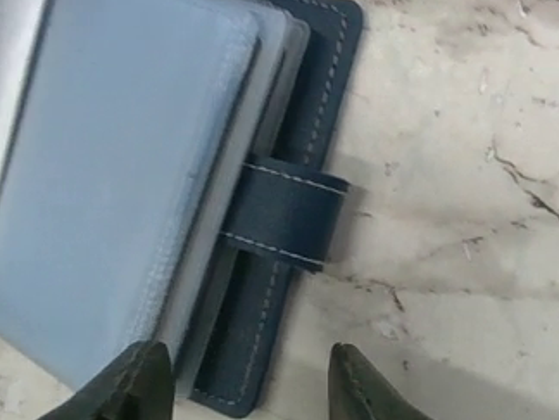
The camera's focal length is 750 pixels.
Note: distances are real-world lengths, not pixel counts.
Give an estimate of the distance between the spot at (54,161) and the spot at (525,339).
Somewhere around 11.8 cm.

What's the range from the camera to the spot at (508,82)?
Estimated at 16.5 cm.

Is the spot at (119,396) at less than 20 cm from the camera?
yes

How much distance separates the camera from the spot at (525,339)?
16.5 cm or so.

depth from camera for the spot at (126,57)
That's 17.2 cm.

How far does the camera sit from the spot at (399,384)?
Somewhere near 17.5 cm.

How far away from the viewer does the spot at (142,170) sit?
It's roughly 16.7 cm from the lens.

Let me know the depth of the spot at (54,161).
Maybe 18.2 cm.

